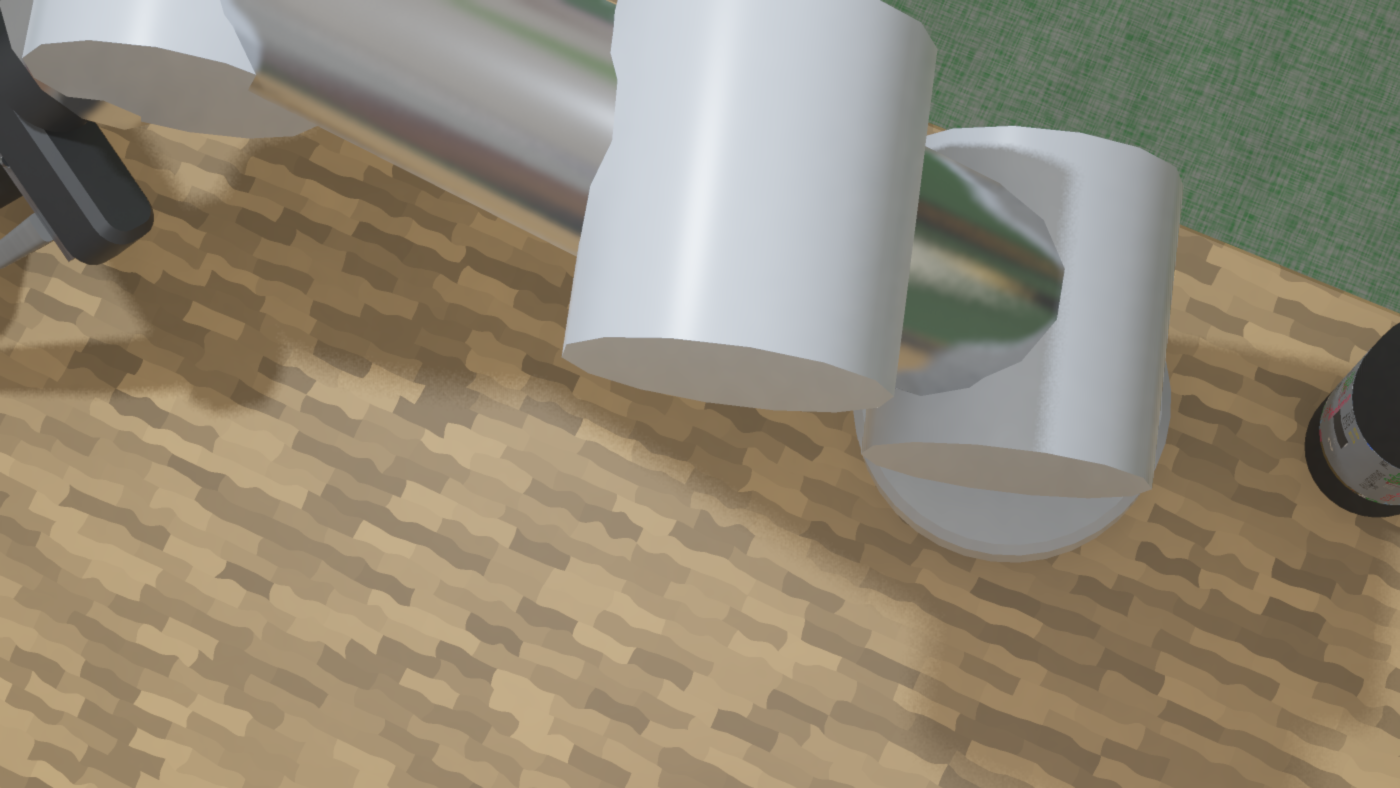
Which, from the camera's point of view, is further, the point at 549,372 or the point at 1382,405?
the point at 549,372

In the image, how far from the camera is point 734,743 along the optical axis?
0.959 meters

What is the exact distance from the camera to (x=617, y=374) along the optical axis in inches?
27.51

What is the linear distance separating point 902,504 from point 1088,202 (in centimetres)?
22.4

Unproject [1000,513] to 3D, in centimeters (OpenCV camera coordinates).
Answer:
(12.7, 5.1, 93.0)

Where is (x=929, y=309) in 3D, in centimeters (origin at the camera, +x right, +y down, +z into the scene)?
(7.3, -2.7, 69.9)

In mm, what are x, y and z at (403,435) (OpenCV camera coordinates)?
(-135, 19, 1001)

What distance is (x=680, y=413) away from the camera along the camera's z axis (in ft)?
3.245

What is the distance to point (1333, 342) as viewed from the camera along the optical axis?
0.963 meters

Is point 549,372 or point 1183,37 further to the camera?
point 1183,37

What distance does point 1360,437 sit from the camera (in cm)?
84.4

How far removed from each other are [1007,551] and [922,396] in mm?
199

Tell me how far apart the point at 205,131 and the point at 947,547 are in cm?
36.1

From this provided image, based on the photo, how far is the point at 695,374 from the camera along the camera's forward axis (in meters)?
0.680

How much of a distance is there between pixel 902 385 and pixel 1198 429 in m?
0.270

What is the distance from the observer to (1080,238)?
746 mm

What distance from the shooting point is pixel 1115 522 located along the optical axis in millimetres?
952

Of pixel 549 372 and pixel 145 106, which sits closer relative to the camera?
pixel 145 106

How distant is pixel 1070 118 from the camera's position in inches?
69.85

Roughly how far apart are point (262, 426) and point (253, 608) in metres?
0.083

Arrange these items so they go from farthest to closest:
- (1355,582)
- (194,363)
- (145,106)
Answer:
(194,363) → (1355,582) → (145,106)

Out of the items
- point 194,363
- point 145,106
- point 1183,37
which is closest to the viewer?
point 145,106

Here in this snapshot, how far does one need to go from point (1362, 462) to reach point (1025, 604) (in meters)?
0.164
